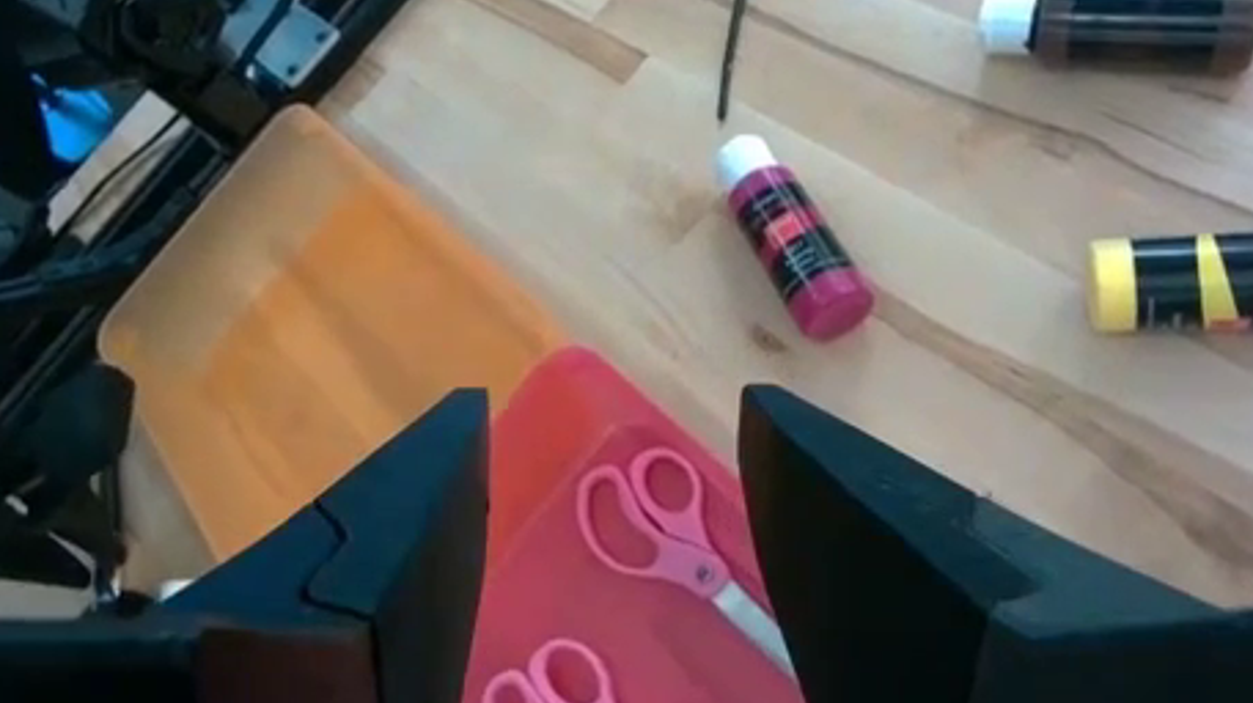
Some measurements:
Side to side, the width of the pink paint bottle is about 0.031 m.
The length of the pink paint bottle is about 0.103 m.
